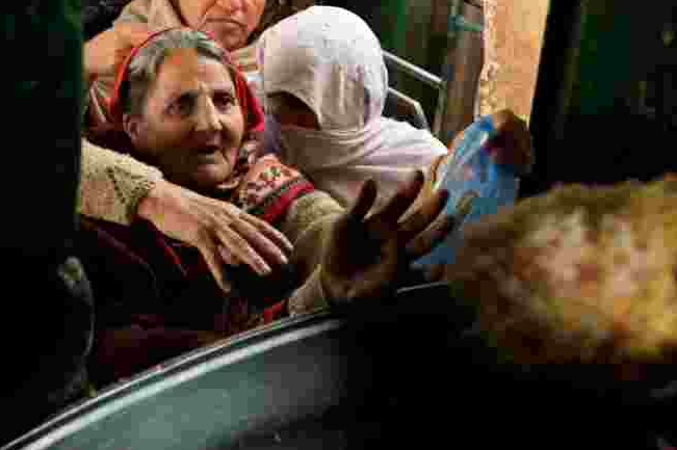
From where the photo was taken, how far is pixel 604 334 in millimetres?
719

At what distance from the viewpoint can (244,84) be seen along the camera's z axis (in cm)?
180

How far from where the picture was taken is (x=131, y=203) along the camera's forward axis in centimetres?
159

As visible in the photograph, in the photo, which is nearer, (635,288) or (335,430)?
(635,288)

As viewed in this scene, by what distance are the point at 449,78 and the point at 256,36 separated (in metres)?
0.52

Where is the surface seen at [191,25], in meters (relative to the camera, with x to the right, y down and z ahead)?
(-0.34, -0.46, 2.29)

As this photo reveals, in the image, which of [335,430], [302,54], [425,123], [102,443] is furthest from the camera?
[425,123]

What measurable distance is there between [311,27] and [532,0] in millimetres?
471

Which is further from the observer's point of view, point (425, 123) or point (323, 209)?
point (425, 123)

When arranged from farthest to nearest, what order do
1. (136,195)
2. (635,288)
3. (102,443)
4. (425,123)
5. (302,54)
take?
(425,123) → (302,54) → (136,195) → (102,443) → (635,288)

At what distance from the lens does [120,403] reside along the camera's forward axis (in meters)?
0.85

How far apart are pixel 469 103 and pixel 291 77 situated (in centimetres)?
97

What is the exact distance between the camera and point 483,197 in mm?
1424

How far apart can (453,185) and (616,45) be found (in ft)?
1.90

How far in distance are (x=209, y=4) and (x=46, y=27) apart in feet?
5.26

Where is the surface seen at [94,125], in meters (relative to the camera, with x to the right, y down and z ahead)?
(-0.46, -0.19, 1.85)

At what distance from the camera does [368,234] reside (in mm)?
1201

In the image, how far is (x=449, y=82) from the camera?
2.62 m

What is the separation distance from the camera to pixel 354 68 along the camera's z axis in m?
2.11

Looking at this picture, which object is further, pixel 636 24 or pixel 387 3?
pixel 387 3

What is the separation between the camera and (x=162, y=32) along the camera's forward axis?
1.81 meters

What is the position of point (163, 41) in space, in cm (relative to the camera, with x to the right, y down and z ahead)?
(-31, -33, 176)

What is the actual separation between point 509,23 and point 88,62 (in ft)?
3.14
